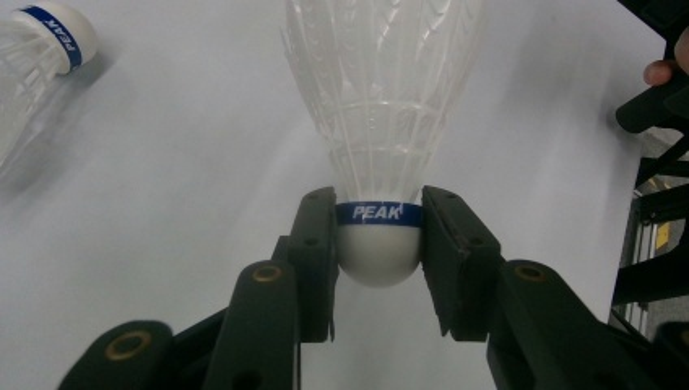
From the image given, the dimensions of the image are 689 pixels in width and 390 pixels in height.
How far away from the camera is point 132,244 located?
0.485 feet

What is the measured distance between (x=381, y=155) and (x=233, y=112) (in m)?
0.125

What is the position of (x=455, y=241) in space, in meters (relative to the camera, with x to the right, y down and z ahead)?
(0.024, 0.010, 0.076)

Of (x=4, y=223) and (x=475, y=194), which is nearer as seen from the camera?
(x=4, y=223)

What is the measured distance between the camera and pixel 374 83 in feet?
0.244

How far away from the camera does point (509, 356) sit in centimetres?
7.0

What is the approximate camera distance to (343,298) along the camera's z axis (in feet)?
0.551

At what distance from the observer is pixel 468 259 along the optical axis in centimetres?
7.1

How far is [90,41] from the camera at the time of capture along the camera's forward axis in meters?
0.153

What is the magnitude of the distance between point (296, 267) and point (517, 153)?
0.202 meters

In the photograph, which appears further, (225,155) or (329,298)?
(225,155)

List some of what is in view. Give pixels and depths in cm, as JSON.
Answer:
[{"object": "shuttlecock", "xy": [379, 122], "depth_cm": 7.6}]

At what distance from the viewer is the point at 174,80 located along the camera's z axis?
17.6 cm

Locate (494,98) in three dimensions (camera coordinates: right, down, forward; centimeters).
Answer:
(10.1, -6.6, 23.8)

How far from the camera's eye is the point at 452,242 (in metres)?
0.076

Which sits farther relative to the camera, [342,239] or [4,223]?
[4,223]

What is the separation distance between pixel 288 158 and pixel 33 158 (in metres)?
0.107

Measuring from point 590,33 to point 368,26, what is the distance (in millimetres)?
315
